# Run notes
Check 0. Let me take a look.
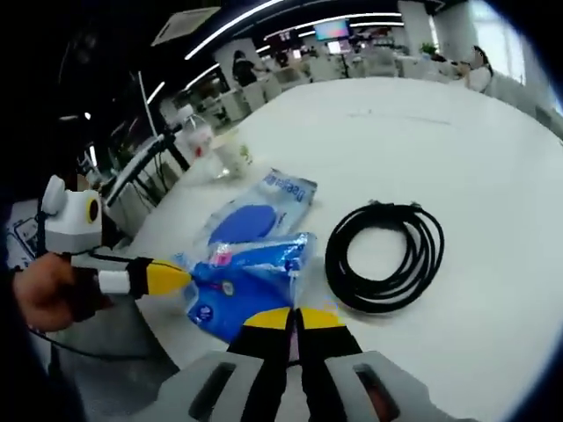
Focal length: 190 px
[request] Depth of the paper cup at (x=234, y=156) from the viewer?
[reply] ~31.1 cm.
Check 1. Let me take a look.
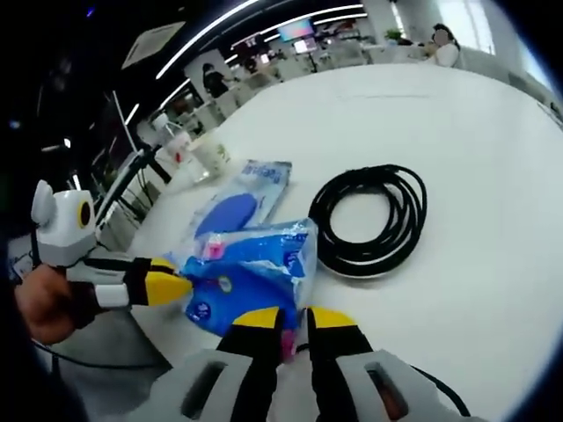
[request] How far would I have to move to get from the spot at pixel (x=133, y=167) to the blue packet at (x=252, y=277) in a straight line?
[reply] ~54.2 cm.
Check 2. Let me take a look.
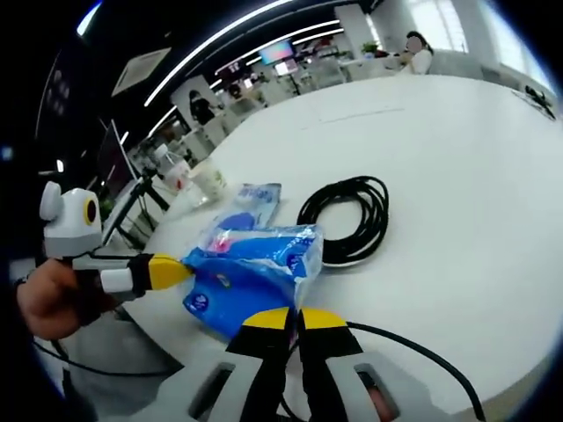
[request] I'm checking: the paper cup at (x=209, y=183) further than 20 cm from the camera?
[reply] Yep.
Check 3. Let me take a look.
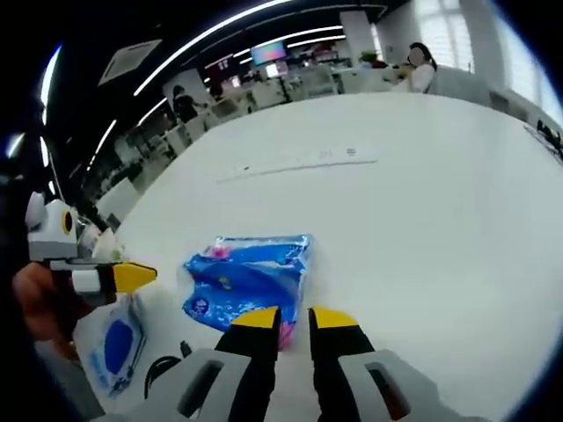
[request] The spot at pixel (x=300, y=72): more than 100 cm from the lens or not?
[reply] Yep.
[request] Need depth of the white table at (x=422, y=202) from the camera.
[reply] ~18.1 cm.
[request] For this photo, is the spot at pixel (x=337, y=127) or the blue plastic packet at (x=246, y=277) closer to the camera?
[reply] The blue plastic packet at (x=246, y=277).
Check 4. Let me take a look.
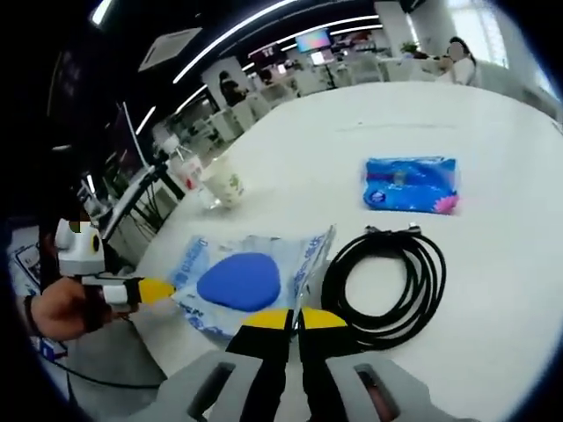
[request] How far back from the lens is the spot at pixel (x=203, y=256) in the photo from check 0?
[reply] ~23.5 cm.
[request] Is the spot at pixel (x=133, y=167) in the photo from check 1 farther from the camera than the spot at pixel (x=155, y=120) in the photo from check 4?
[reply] Nope.
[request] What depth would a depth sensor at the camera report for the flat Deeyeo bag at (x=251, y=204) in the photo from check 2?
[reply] ~29.6 cm.
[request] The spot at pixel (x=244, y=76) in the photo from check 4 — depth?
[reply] ~345.2 cm.
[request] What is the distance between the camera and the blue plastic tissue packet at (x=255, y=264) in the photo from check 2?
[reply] ~12.7 cm.
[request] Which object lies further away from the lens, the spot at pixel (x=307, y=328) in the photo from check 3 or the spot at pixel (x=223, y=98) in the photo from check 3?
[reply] The spot at pixel (x=223, y=98) in the photo from check 3.
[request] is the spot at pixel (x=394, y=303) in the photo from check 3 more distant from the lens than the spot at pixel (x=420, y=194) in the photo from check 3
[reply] Nope.
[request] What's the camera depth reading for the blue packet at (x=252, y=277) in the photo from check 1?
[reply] ~12.7 cm.
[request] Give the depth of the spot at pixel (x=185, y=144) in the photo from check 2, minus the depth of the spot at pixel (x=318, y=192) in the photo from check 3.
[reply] 327.4 cm.
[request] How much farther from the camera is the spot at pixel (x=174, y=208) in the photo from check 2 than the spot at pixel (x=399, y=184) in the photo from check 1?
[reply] 35.8 cm.
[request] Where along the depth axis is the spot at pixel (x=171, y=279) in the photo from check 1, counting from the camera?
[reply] ~13.6 cm.
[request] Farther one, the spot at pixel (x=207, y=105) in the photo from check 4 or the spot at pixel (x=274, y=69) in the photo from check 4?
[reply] The spot at pixel (x=207, y=105) in the photo from check 4.
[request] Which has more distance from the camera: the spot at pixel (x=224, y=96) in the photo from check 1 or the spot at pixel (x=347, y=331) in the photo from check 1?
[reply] The spot at pixel (x=224, y=96) in the photo from check 1.
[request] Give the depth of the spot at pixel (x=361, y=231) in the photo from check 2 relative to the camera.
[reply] ~18.7 cm.
